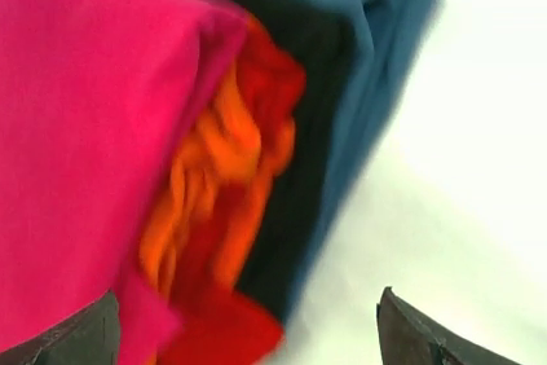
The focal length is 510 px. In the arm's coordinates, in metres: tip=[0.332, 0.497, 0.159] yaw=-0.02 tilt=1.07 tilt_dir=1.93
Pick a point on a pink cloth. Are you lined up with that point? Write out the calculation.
Pink cloth: pixel (39, 78)
Going straight down, the gripper lands at: (401, 298)
Error right in the image ~ -0.131 m
Error up in the image ~ 0.107 m
Image right, in the arm's axes = (cos(yaw), sin(yaw)) = (cos(-0.02), sin(-0.02)) = (1.000, -0.020)
Image up, in the arm's axes = (-sin(yaw), cos(yaw)) = (0.020, 1.000)
Move = error right * image right + error up * image up = -0.131 * (1.000, -0.020) + 0.107 * (0.020, 1.000) = (-0.129, 0.110) m
Target = tip + move = (0.332, 0.497) + (-0.129, 0.110) = (0.203, 0.607) m
Length of the move = sqrt((-0.129)**2 + 0.110**2) = 0.170 m
Lined up (within 0.02 m)? 0.170 >= 0.02, so no
